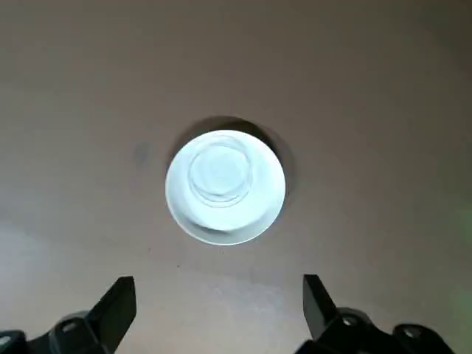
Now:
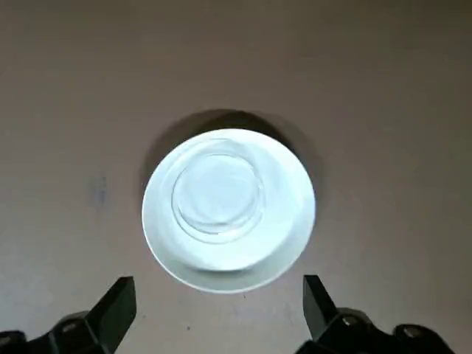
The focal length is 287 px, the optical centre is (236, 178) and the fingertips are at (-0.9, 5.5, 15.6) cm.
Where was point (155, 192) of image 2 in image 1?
[178, 164]
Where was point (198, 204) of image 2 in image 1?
[206, 178]
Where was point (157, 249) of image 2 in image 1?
[171, 204]
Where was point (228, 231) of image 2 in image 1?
[222, 200]
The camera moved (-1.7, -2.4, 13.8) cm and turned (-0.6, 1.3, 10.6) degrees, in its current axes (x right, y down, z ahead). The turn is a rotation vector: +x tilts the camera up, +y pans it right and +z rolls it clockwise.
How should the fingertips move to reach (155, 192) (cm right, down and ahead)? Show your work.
Match in image 1: (178, 164)
Lens distortion: small
Corrected for the turn = (178, 164) rotated by (0.6, -1.3, -10.6) degrees = (169, 172)
Parallax in y = 172 - 192 = -20 px
Pixels from centre = 172 - 178 = -6 px
Depth = (focal length * move down - pixels from centre * move ahead) / parallax = (287 * (-2.4) - (-6) * 13.8) / (-20) = (-688.8 - (-82.8)) / (-20) = -606 / (-20) = 30.3 cm
Right of the camera ≈ -8.7 cm
Down from the camera ≈ 1.5 cm
Offset = (right, down, depth) - fingertips = (-8.7, 1.5, 30.3) - (-0.9, 5.5, 15.6) = (-7.8, -4.0, 14.7) cm
Between the fingers? no
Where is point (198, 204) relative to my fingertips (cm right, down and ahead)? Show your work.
Match in image 1: (206, 178)
Lens distortion: small
Corrected for the turn = (206, 178) rotated by (0.6, -1.3, -10.6) degrees = (200, 181)
Parallax in y = 181 - 204 = -23 px
Pixels from centre = 181 - 178 = 3 px
Depth = (focal length * move down - pixels from centre * move ahead) / parallax = (287 * (-2.4) - 3 * 13.8) / (-23) = (-688.8 - 41.4) / (-23) = -730.2 / (-23) = 31.7 cm
Right of the camera ≈ -4.3 cm
Down from the camera ≈ 3.0 cm
Offset = (right, down, depth) - fingertips = (-4.3, 3.0, 31.7) - (-0.9, 5.5, 15.6) = (-3.4, -2.5, 16.1) cm
Between the fingers? no
